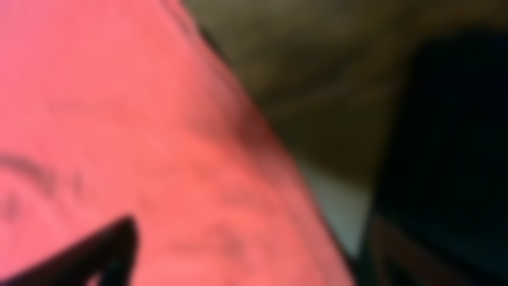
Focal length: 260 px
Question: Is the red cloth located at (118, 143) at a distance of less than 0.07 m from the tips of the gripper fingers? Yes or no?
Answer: no

